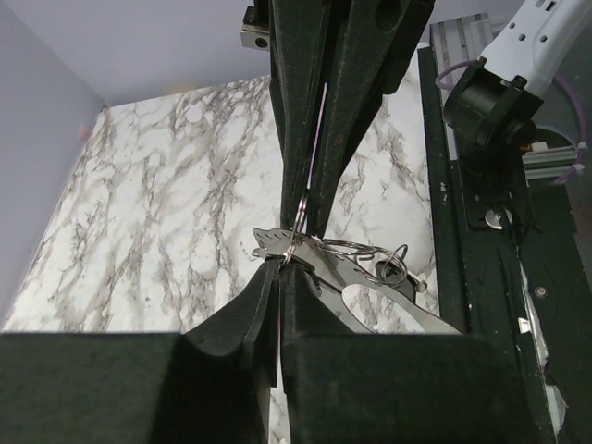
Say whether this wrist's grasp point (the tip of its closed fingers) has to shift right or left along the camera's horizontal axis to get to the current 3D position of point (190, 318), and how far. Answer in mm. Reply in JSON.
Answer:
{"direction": "left", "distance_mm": 148}

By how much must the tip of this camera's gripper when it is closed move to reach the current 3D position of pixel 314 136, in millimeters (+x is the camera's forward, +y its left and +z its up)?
(-20, -12, 51)

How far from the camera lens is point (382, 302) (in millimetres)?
443

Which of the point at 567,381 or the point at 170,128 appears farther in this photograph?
the point at 170,128

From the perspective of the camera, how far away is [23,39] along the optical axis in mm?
691

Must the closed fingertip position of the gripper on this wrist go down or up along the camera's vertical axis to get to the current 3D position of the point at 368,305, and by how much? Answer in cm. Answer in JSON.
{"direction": "down", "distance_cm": 7.9}

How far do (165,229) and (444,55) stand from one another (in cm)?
55.1

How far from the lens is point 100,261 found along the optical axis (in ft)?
2.024

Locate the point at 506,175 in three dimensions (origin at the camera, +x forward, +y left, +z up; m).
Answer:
(0.456, -0.263, 0.065)

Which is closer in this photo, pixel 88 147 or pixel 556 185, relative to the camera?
pixel 556 185

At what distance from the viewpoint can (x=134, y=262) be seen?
0.593 meters

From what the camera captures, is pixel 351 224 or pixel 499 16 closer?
pixel 351 224

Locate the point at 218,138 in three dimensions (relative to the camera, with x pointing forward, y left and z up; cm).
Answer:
(67.3, 14.9, 16.4)

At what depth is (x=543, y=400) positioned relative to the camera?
1.153 feet

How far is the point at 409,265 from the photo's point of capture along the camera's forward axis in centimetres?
45.4

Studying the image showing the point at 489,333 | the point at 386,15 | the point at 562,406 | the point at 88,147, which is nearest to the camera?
the point at 386,15

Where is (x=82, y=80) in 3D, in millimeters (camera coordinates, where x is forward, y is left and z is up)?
(807, 487, 330)

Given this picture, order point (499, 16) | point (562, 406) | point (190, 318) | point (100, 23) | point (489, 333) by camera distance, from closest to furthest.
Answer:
point (562, 406), point (489, 333), point (190, 318), point (499, 16), point (100, 23)

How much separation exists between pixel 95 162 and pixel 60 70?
21.2 centimetres

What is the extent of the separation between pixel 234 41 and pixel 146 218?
381 millimetres

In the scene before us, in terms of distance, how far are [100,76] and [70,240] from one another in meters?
0.382

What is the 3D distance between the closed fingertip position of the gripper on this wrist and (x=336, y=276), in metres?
0.023

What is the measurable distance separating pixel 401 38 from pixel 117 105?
34.06 inches

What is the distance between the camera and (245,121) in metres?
0.673

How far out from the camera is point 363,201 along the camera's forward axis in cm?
51.8

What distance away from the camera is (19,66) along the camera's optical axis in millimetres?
681

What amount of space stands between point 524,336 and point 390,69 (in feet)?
1.165
